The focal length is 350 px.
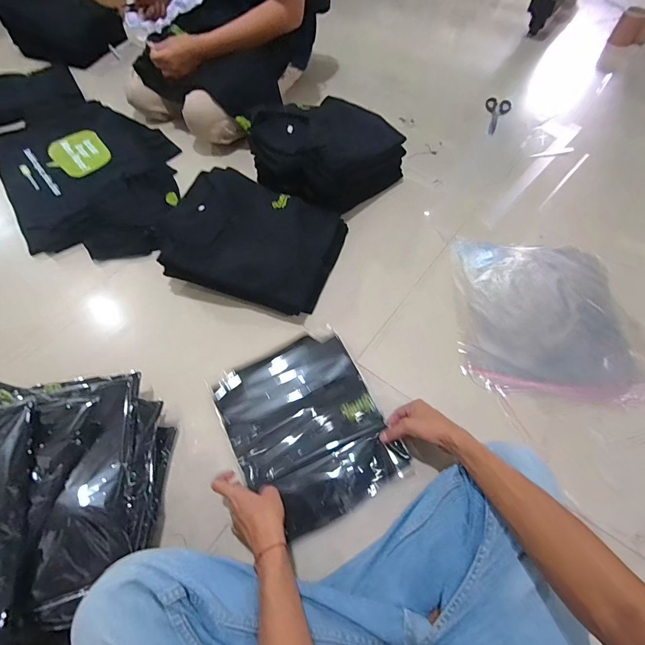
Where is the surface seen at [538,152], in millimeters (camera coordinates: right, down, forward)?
(670, -527, 1089)

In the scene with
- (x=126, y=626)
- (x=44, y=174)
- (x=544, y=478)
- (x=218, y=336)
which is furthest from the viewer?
(x=44, y=174)

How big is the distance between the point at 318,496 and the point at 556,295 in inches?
26.32

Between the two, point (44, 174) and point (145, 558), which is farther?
point (44, 174)

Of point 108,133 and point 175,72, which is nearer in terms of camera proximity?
point 175,72

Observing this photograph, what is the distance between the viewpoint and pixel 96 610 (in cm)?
36.3

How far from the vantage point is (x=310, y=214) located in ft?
2.64

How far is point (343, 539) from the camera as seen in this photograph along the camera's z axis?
1.838ft

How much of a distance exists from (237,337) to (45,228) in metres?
0.64

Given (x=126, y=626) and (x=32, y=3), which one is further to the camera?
(x=32, y=3)

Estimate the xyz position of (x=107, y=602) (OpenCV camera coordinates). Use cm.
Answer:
(-22.5, 29.3, 36.7)

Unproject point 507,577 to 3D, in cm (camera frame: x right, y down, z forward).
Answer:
(23.0, 31.8, 43.7)

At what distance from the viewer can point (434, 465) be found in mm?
629

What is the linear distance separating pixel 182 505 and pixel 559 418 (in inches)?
27.26

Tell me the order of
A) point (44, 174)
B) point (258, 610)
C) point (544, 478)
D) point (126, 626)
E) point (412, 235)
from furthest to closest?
point (44, 174) → point (412, 235) → point (544, 478) → point (258, 610) → point (126, 626)

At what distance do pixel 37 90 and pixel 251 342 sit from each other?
1.33 metres

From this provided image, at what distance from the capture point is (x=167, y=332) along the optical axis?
0.76 metres

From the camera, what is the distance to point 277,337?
0.74m

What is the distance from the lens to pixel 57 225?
0.93 meters

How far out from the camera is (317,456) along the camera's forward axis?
60.1cm

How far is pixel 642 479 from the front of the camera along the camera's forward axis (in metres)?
0.61

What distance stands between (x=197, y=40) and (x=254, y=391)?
948 mm

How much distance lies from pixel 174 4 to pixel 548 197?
1.84 m
